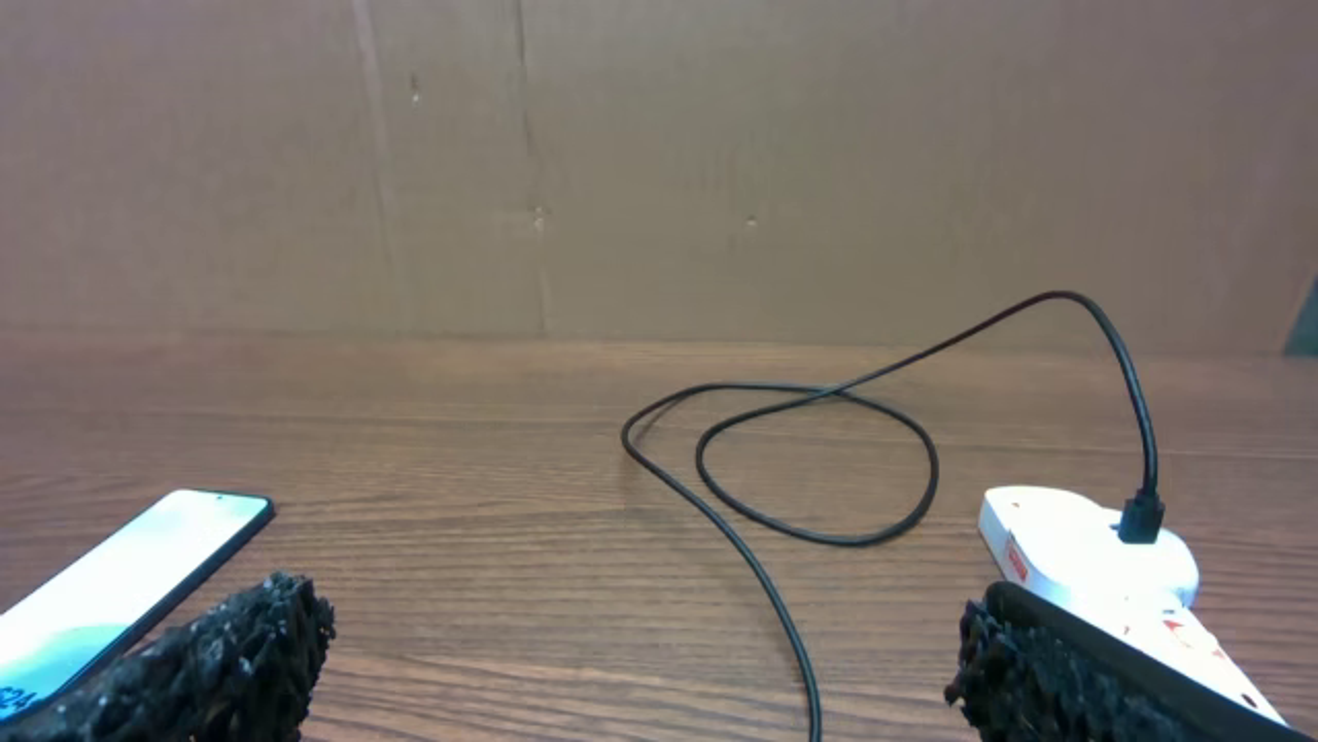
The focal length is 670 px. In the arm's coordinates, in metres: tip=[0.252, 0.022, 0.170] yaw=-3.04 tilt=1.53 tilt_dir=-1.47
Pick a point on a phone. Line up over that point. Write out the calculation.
Phone: at (71, 627)
Going straight down, the gripper lands: below the image
Gap right in the image ~ -0.287 m
Gap up in the image ~ 0.160 m
Image right, in the arm's axes = (cos(yaw), sin(yaw)) = (cos(-3.04), sin(-3.04)) = (-0.995, -0.101)
Image up, in the arm's axes = (-sin(yaw), cos(yaw)) = (0.101, -0.995)
Move = gap right * image right + gap up * image up = -0.287 * (-0.995, -0.101) + 0.160 * (0.101, -0.995) = (0.302, -0.130) m
New position = tip + move = (0.252, 0.022) + (0.302, -0.130) = (0.554, -0.108) m
Length of the move = sqrt(0.302**2 + (-0.130)**2) = 0.329 m
Lined up to begin with (within 0.02 m)? 0.329 >= 0.02, so no
